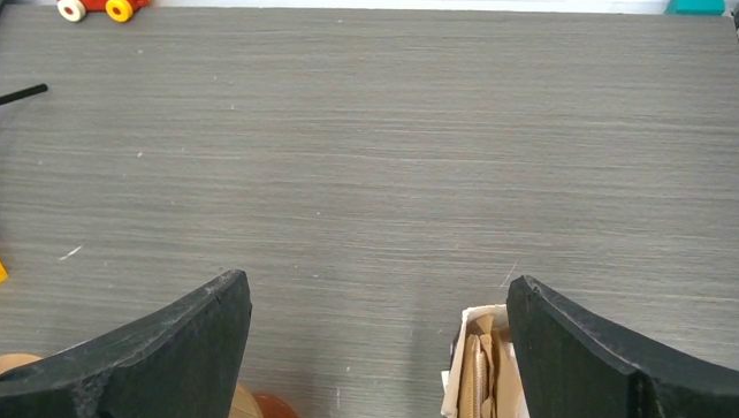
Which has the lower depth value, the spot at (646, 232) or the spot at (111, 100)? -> the spot at (646, 232)
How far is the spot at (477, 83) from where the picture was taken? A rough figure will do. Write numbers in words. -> five hundred thirty-eight millimetres
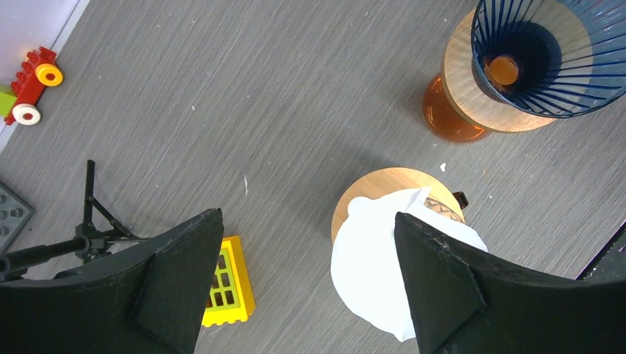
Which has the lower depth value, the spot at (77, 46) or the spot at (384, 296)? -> the spot at (384, 296)
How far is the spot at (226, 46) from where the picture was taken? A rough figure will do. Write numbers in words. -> four hundred seven millimetres
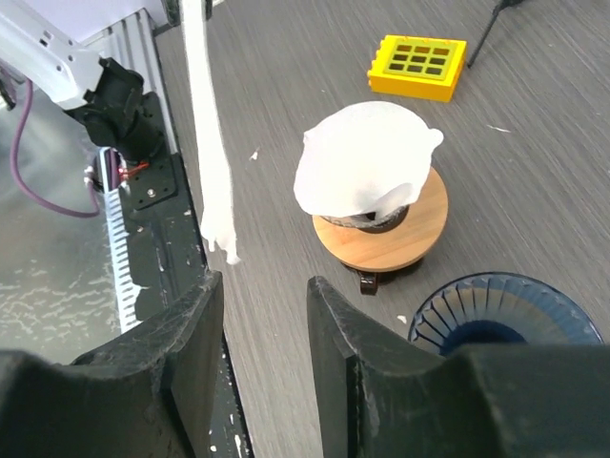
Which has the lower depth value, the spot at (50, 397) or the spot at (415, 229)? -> the spot at (50, 397)
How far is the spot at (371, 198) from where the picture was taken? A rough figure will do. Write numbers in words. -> two hundred ninety-three millimetres
